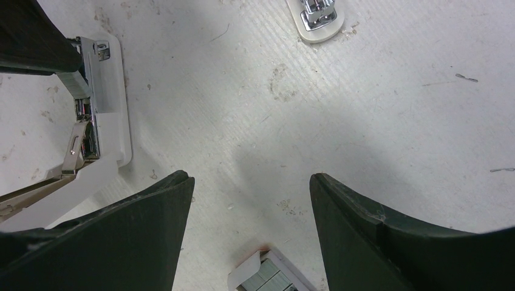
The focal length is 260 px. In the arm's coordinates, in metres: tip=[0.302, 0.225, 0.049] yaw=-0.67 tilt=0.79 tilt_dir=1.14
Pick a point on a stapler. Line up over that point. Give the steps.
Stapler: pixel (102, 109)
Going straight down, the gripper lands at: (265, 163)
Gap right in the picture ≈ -0.118 m
Gap up in the picture ≈ 0.039 m
Picture right, in the arm's axes = (cos(yaw), sin(yaw)) = (cos(-0.67), sin(-0.67)) = (0.784, -0.621)
Picture up, in the arm's axes = (-sin(yaw), cos(yaw)) = (0.621, 0.784)
Move = gap right × picture right + gap up × picture up = -0.118 × (0.784, -0.621) + 0.039 × (0.621, 0.784) = (-0.068, 0.104) m
Target = tip + move = (0.302, 0.225) + (-0.068, 0.104) = (0.234, 0.329) m
Length of the move = √((-0.068)² + 0.104²) = 0.124 m
Lined up already (within 0.02 m)? 0.124 ≥ 0.02, so no
